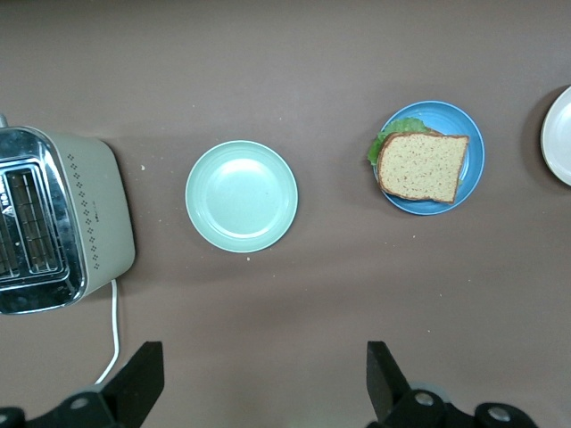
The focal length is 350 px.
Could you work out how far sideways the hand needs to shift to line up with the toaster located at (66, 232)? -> 28.7 cm left
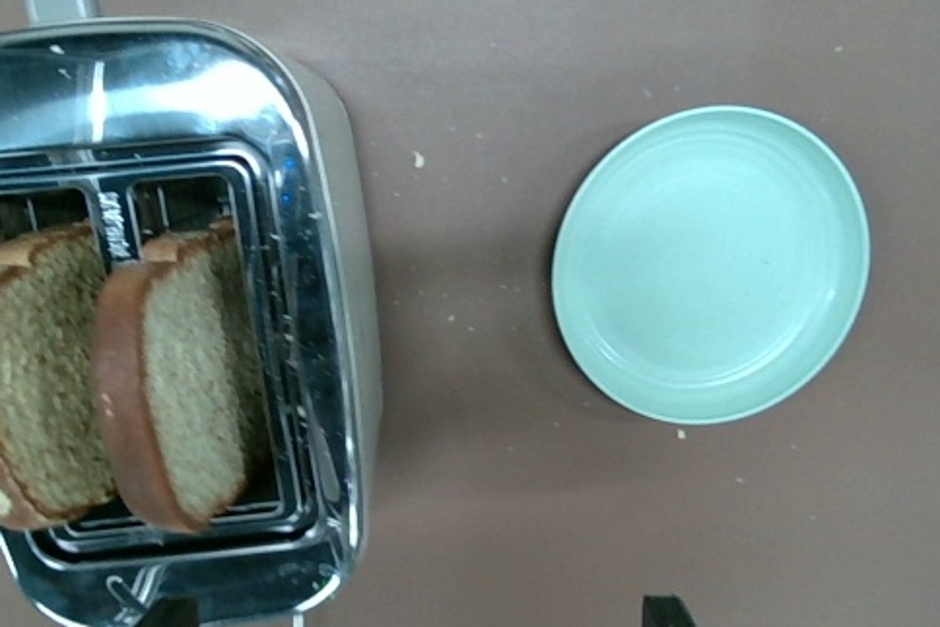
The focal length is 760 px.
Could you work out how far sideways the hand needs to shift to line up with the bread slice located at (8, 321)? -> 14.8 cm left
